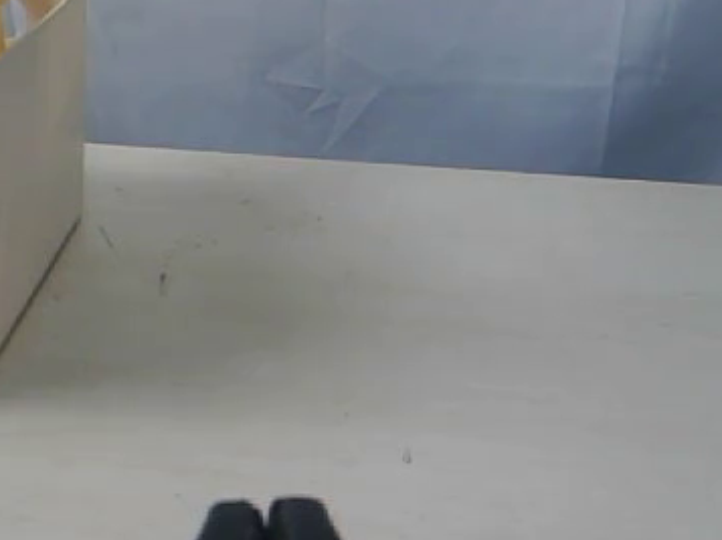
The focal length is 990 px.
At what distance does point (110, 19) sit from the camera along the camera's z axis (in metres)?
0.763

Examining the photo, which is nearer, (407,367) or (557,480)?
(557,480)

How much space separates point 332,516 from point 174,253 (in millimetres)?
222

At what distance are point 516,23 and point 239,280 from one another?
0.331 m

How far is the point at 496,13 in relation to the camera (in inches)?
29.28

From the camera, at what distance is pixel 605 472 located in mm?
425

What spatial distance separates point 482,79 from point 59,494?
1.635ft

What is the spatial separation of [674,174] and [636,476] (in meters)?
0.422

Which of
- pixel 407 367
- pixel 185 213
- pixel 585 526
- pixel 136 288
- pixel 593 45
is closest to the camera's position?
pixel 585 526

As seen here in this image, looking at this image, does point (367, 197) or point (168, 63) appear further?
point (168, 63)

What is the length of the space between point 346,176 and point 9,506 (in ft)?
1.163

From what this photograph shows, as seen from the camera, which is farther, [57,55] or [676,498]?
[57,55]

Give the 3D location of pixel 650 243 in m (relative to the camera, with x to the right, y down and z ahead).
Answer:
(0.170, -0.015, 0.614)

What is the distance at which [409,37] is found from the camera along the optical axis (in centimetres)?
75.5

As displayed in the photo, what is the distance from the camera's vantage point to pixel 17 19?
591 millimetres

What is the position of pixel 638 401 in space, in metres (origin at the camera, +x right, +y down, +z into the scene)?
(0.126, 0.061, 0.471)

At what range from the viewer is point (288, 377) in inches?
18.21

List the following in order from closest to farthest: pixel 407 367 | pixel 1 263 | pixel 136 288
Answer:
pixel 1 263 → pixel 407 367 → pixel 136 288

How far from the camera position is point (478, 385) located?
0.471m

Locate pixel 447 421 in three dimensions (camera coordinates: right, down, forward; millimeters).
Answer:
(38, 67, 444)

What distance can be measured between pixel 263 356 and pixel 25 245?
0.413ft

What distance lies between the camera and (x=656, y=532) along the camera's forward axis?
1.297 feet

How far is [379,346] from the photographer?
49.2 centimetres
